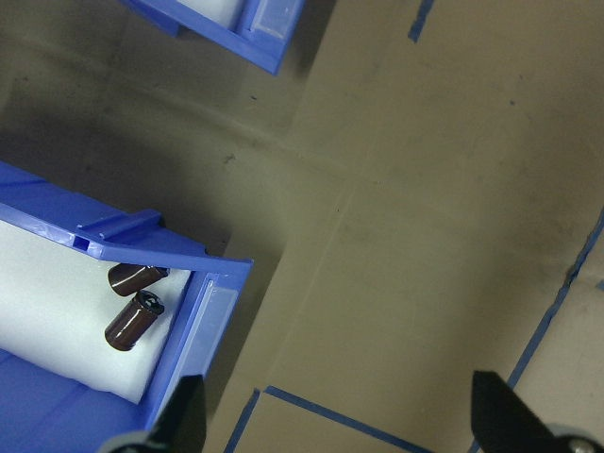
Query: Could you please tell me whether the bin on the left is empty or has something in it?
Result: It has a couple of small items in it.
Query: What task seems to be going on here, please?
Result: Possibly picking or sorting small items using bins
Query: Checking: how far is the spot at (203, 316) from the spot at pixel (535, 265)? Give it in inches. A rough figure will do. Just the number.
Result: 12
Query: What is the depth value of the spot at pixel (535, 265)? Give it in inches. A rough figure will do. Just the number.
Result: 16
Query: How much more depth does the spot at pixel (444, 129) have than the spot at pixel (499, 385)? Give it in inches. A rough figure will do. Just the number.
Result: 10
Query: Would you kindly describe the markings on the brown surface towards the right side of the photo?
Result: Dark blue tape lines
